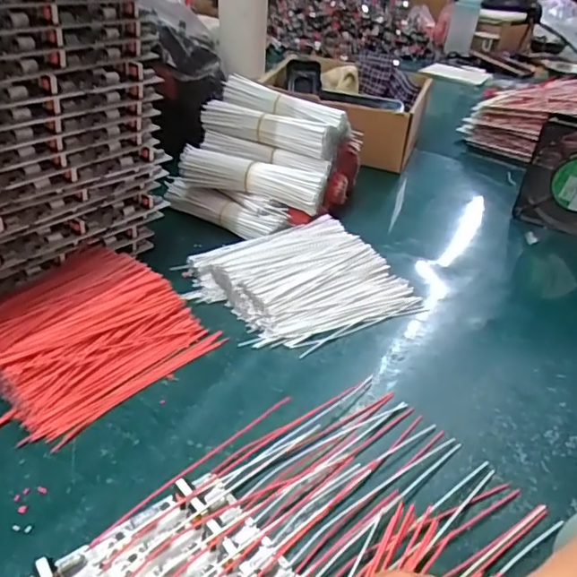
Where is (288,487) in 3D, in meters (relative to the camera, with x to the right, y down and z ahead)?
(0.000, 0.117, 0.318)

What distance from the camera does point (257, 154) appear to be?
595 millimetres

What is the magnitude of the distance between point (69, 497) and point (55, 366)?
0.310 ft

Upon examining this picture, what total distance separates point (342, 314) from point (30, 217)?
26.3 cm

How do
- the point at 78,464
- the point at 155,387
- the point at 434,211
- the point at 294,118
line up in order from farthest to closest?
the point at 434,211, the point at 294,118, the point at 155,387, the point at 78,464

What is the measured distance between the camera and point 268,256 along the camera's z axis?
1.625ft

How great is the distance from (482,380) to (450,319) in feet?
0.245

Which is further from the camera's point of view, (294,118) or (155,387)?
(294,118)

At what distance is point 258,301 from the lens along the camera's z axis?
451 mm

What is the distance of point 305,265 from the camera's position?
0.495 m

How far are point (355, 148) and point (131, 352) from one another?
0.367 m

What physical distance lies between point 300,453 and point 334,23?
163.7 cm

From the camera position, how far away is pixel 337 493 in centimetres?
32.2

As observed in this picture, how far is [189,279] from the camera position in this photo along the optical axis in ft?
1.640

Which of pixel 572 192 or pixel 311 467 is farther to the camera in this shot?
pixel 572 192

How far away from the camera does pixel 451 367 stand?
0.421 m

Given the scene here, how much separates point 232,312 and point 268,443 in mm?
147

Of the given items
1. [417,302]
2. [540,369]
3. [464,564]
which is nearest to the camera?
[464,564]

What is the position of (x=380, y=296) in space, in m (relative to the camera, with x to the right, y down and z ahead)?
(0.083, 0.007, 0.488)

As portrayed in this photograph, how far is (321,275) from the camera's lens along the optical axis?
1.610 feet

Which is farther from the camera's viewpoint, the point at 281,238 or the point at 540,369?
the point at 281,238

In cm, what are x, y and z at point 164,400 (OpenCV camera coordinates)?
(-8.5, 7.6, 37.1)

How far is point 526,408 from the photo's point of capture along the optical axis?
0.390m
